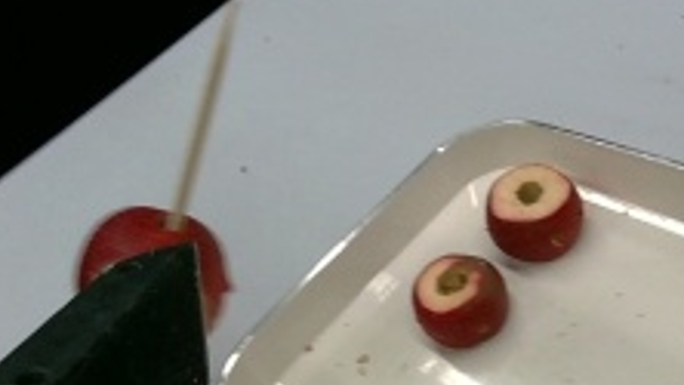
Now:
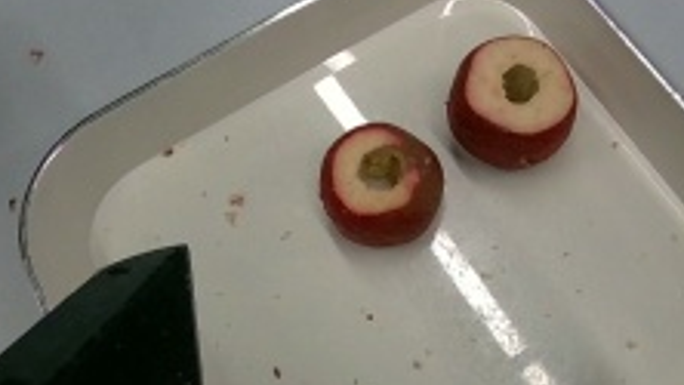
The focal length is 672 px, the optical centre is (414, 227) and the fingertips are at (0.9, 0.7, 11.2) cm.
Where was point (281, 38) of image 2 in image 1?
[365, 244]
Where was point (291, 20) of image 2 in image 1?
[368, 229]
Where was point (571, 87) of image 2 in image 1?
[567, 181]
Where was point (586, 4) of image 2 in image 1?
[560, 134]
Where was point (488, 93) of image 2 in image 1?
[508, 206]
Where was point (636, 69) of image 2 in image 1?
[611, 155]
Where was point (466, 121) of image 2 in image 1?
[501, 230]
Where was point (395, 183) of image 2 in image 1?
[465, 284]
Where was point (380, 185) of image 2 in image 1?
[455, 291]
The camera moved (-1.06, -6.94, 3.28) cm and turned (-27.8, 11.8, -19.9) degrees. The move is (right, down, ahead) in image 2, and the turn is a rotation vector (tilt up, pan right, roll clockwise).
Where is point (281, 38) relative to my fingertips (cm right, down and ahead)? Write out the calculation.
Match in image 1: (365, 244)
Lens distortion: small
With the camera's turn undone = (365, 244) rotated by (27.8, -11.8, 19.9) degrees = (267, -156)
Disparity in y = -156 - 38 = -194 px
Pixels from centre = -156 - 227 = -383 px
Depth = (focal length · move down - pixels from centre · move ahead) / disparity = (672 · (-6.94) - (-383) · 3.28) / (-194) = (-4663.68 - (-1256.24)) / (-194) = -3407.44 / (-194) = 17.6 cm
Right of the camera = (x - centre x) · depth / focal length = (281 - 414) · 17.6 / 672 = -3.5 cm
Down from the camera = (y - centre y) · depth / focal length = (38 - 227) · 17.6 / 672 = -5.0 cm
Offset = (right, down, depth) - fingertips = (-3.5, -5.0, 17.6) - (0.9, 0.7, 11.2) = (-4.4, -5.7, 6.4) cm
If I closed now, would that point be between the fingertips? no
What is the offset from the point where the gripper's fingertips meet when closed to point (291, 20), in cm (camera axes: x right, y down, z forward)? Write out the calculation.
Match in image 1: (368, 229)
Lens distortion: small
With the camera's turn undone = (368, 229) rotated by (27.8, -11.8, 19.9) degrees = (275, -173)
Disparity in y = -173 - 20 = -193 px
Pixels from centre = -173 - 227 = -400 px
Depth = (focal length · move down - pixels from centre · move ahead) / disparity = (672 · (-6.94) - (-400) · 3.28) / (-193) = (-4663.68 - (-1312)) / (-193) = -3351.68 / (-193) = 17.4 cm
Right of the camera = (x - centre x) · depth / focal length = (291 - 414) · 17.4 / 672 = -3.2 cm
Down from the camera = (y - centre y) · depth / focal length = (20 - 227) · 17.4 / 672 = -5.4 cm
Offset = (right, down, depth) - fingertips = (-3.2, -5.4, 17.4) - (0.9, 0.7, 11.2) = (-4.1, -6.1, 6.2) cm
If I closed now, would that point be between the fingertips? no
